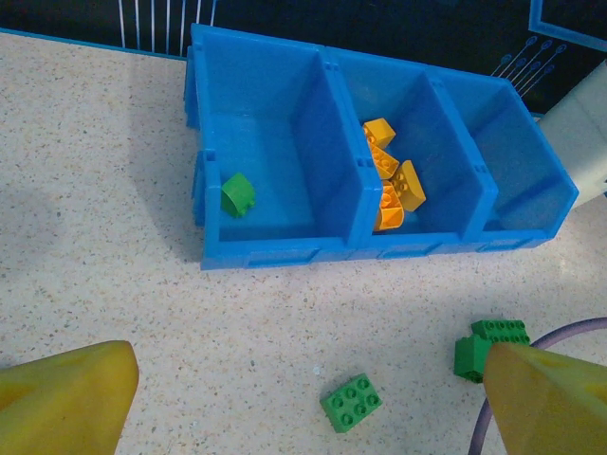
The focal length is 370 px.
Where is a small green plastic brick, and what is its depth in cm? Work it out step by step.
Pixel: (355, 400)
Edge pixels: (329, 419), (373, 388)
Size in pixels = sqrt((373 - 329)^2 + (419 - 388)^2) = 54 px
Real size: about 5.1 cm
Depth = focal length * real size / size in pixels = 370 * 5.1 / 54 = 34.9 cm
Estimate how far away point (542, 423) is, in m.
0.071
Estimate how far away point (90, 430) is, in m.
0.075
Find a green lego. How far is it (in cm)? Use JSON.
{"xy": [494, 331], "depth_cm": 42.9}
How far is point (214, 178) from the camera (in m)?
0.295
